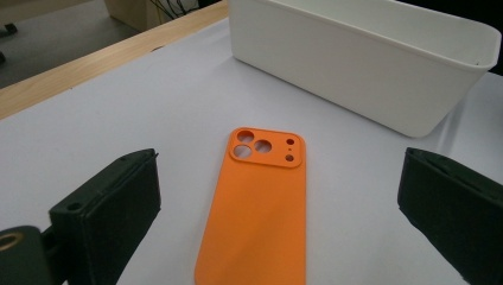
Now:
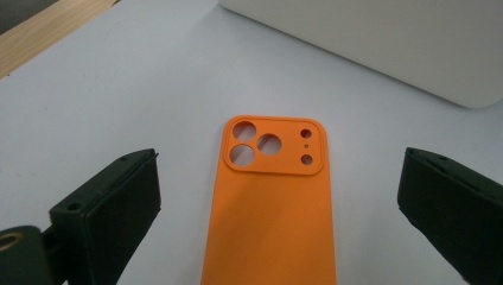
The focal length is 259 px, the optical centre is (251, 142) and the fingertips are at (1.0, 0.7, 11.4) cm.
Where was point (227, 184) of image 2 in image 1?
[230, 170]
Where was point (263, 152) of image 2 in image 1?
[258, 151]
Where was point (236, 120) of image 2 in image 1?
[240, 129]
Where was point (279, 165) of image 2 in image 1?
[269, 159]
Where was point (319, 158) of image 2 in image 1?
[299, 157]
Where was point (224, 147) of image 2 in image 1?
[230, 145]
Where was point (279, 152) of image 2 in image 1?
[269, 152]
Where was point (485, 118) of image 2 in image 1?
[425, 145]
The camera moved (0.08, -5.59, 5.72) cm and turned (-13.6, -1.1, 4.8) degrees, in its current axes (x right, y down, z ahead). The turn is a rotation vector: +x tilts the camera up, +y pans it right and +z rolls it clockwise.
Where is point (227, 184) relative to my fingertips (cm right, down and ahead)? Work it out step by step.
Same point in image 1: (230, 170)
Lens distortion: small
Without the rotation = (230, 170) rotated by (13.6, 1.1, -4.8) degrees = (235, 110)
Shift in y = 110 − 184 = -74 px
Pixels from centre = 110 − 142 = -32 px
Depth = (focal length × move down − pixels from centre × move ahead) / shift = (259 × (-5.59) − (-32) × 5.72) / (-74) = (-1447.81 − (-183.04)) / (-74) = -1264.77 / (-74) = 17.1 cm
Right of the camera = (x − centre x) × depth / focal length = (227 − 251) × 17.1 / 259 = -1.6 cm
Down from the camera = (y − centre y) × depth / focal length = (184 − 142) × 17.1 / 259 = 2.8 cm
Offset = (right, down, depth) − fingertips = (-1.6, 2.8, 17.1) − (1.0, 0.7, 11.4) = (-2.6, 2.1, 5.7) cm
Between the fingers? no
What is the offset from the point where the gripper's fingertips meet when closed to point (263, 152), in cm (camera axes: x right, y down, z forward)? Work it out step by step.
Same point in image 1: (258, 151)
Lens distortion: small
Without the rotation = (258, 151) rotated by (13.6, 1.1, -4.8) degrees = (261, 88)
Shift in y = 88 − 152 = -64 px
Pixels from centre = 88 − 142 = -54 px
Depth = (focal length × move down − pixels from centre × move ahead) / shift = (259 × (-5.59) − (-54) × 5.72) / (-64) = (-1447.81 − (-308.88)) / (-64) = -1138.93 / (-64) = 17.8 cm
Right of the camera = (x − centre x) × depth / focal length = (263 − 251) × 17.8 / 259 = 0.8 cm
Down from the camera = (y − centre y) × depth / focal length = (152 − 142) × 17.8 / 259 = 0.7 cm
Offset = (right, down, depth) − fingertips = (0.8, 0.7, 17.8) − (1.0, 0.7, 11.4) = (-0.2, 0.0, 6.4) cm
Between the fingers? no
